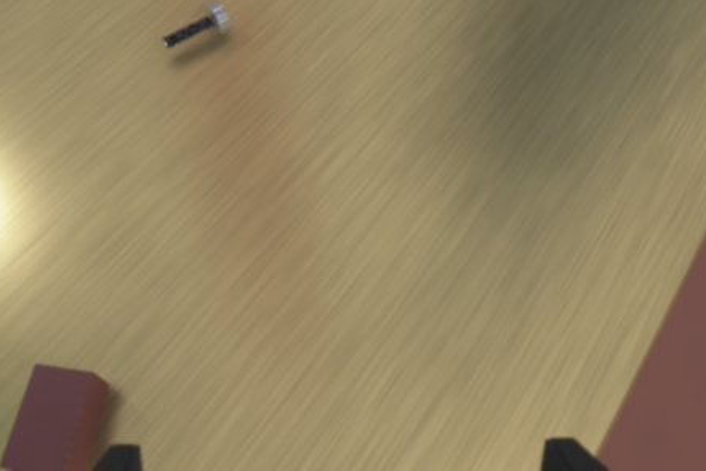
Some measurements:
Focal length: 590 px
- gripper line to the bolt seen at (199, 28), vertical (wrist cam): 5 cm up
- depth to the block seen at (55, 420): 24 cm
- the bolt seen at (199, 28) distance along gripper axis: 29 cm
- the bolt seen at (199, 28) left/right of gripper: left
- the block seen at (55, 420) horizontal side vs hand: left
